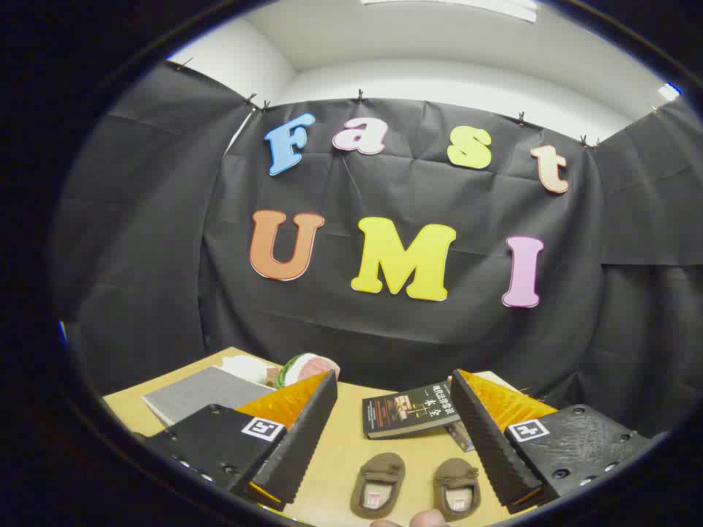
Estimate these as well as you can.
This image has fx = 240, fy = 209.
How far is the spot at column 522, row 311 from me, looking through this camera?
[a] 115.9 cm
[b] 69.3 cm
b

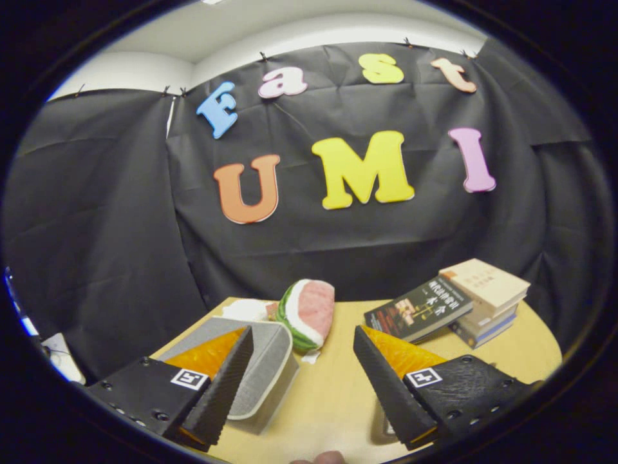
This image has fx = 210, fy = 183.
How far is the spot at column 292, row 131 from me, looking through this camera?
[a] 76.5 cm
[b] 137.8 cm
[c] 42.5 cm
a

